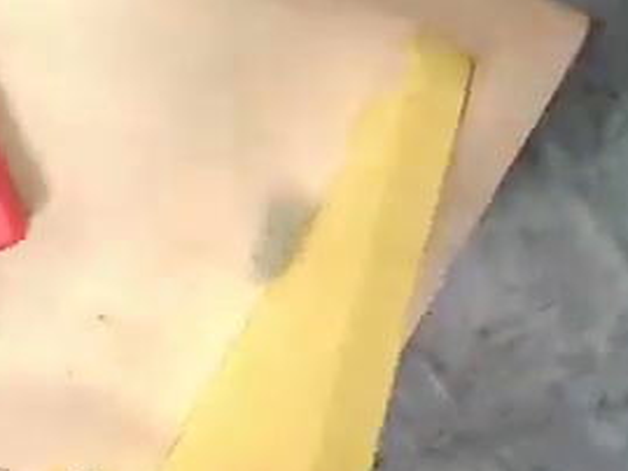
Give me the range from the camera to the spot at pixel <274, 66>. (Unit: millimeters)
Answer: 164 mm, roughly.
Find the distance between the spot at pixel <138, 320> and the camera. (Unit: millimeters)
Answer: Approximately 178 mm.
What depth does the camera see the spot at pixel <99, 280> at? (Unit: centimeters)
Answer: It's about 17.5 cm away.
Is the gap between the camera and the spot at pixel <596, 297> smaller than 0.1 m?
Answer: No
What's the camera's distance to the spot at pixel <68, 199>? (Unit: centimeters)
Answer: About 16.9 cm from the camera.
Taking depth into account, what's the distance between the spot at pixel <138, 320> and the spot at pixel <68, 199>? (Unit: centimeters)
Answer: Close to 2.5 cm.
